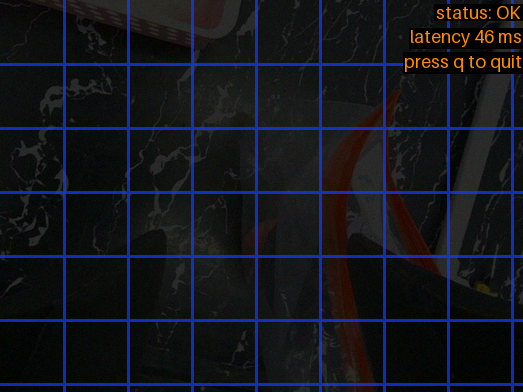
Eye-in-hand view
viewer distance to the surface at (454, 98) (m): 0.42
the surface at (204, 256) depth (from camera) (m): 0.37
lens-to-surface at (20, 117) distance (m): 0.31
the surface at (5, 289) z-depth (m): 0.33
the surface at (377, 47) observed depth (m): 0.38
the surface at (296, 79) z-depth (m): 0.36
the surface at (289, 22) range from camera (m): 0.35
